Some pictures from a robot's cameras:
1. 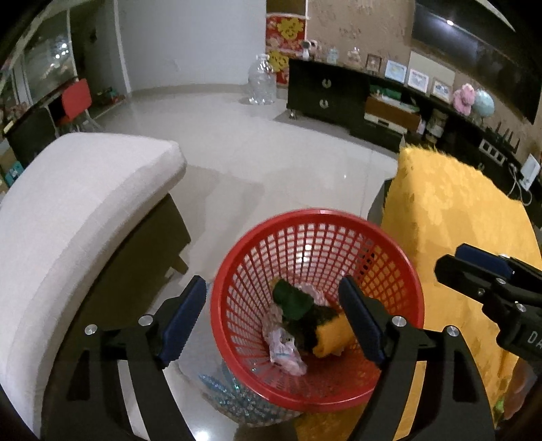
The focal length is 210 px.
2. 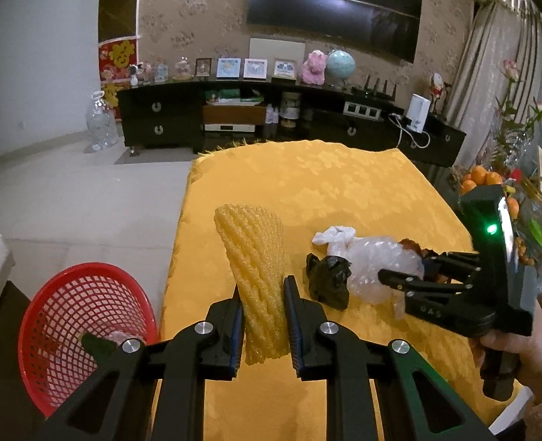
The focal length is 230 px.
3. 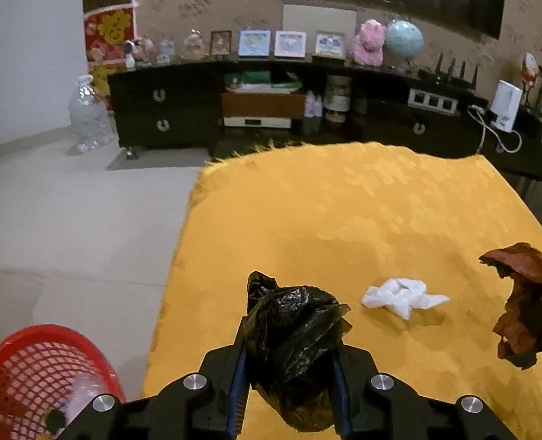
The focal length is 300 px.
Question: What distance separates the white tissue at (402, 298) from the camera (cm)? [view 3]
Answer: 23.5 centimeters, roughly.

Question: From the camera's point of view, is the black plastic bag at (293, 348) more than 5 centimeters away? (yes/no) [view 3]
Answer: yes

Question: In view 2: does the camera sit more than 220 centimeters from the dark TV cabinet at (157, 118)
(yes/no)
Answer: no

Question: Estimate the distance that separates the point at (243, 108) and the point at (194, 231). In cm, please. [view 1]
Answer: Around 117.9 centimeters.

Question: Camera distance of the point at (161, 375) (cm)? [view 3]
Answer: Depth: 19.8 centimeters.

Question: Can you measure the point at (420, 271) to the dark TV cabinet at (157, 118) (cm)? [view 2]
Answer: Close to 133.4 centimeters.

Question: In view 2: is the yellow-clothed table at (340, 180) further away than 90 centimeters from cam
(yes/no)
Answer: no

